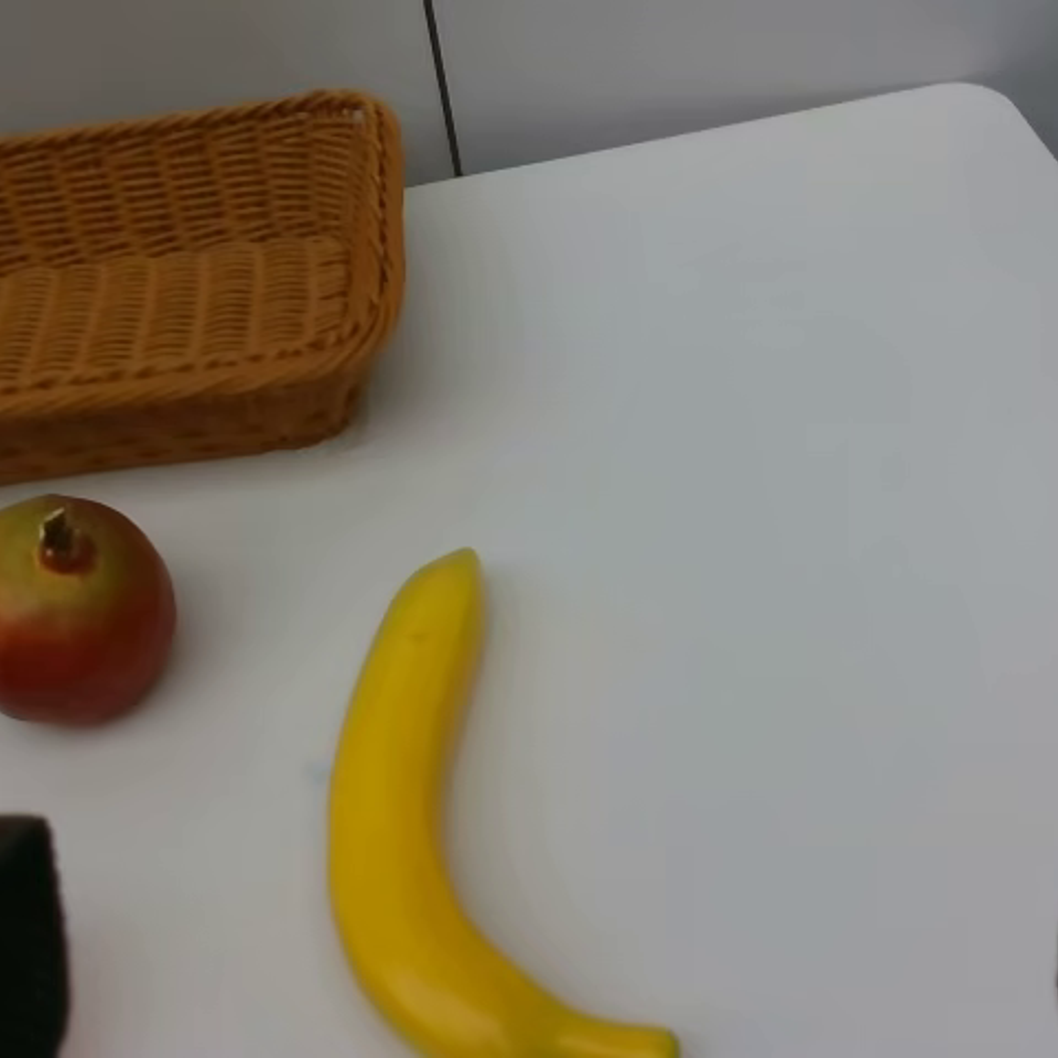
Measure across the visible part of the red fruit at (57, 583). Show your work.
Actual span ≈ 7.3 cm
Opposite edges: (57, 497), (57, 724)
Span in pixels = 724 − 497 = 227 px
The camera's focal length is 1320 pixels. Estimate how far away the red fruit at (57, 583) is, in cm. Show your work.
Distance from the camera = focal length × actual span / span in pixels = 1320 × 7.3 / 227 = 42.4 cm
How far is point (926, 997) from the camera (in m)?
0.363
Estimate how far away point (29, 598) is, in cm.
41.1
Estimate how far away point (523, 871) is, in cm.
40.2
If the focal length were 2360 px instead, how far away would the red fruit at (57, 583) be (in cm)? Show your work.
Distance from the camera = focal length × actual span / span in pixels = 2360 × 7.3 / 227 = 75.9 cm
